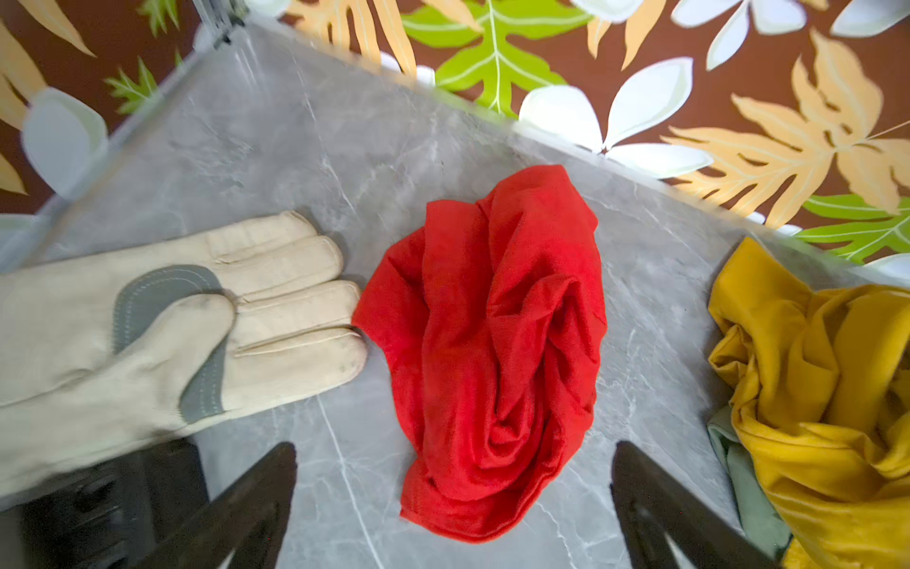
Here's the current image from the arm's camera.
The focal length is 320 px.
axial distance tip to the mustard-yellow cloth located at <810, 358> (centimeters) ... 14.0
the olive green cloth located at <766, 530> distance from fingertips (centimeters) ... 32.0
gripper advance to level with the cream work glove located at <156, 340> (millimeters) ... 110
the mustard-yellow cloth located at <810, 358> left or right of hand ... right
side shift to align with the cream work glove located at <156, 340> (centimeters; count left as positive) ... 19.1
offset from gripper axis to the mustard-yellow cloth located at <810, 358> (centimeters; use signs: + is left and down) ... (-29.4, 8.1)
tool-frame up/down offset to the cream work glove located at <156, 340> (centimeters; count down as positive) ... 3.7
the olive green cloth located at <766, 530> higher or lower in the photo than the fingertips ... lower
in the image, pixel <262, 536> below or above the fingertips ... below
